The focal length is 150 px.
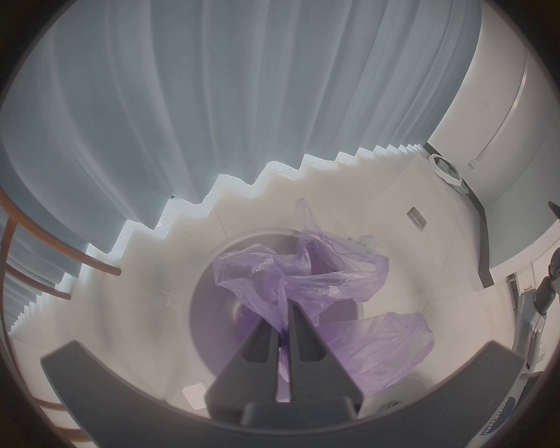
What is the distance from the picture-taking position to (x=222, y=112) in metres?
0.334

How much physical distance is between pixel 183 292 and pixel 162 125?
0.413 meters

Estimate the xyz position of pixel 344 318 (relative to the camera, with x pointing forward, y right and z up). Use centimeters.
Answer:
(16.9, 8.2, -12.1)

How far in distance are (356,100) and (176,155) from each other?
0.620 metres

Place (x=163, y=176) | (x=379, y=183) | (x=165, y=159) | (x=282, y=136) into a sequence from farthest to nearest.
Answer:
1. (x=379, y=183)
2. (x=282, y=136)
3. (x=163, y=176)
4. (x=165, y=159)

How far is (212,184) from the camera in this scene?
492 mm

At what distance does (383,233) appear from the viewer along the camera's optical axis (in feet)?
1.774

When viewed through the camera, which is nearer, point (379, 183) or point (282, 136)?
point (282, 136)

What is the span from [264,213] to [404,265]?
0.571 meters

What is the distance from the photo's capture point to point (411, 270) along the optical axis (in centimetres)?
46.7

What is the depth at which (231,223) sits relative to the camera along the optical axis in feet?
1.585

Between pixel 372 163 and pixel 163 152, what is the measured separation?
1.008 m

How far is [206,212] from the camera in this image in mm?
494

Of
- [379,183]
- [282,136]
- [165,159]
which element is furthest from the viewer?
[379,183]

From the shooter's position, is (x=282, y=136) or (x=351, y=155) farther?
(x=351, y=155)

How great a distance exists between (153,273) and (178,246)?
0.118 meters

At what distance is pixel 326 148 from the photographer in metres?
0.628

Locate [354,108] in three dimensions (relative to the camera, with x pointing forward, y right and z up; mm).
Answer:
(455, 284, 446)

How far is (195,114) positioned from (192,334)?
43.4 cm

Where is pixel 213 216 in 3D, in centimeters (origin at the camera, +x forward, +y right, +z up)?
(49.0, -22.9, 2.8)

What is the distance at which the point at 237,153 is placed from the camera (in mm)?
435

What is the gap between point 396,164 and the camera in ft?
2.832

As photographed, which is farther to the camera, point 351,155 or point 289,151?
point 351,155
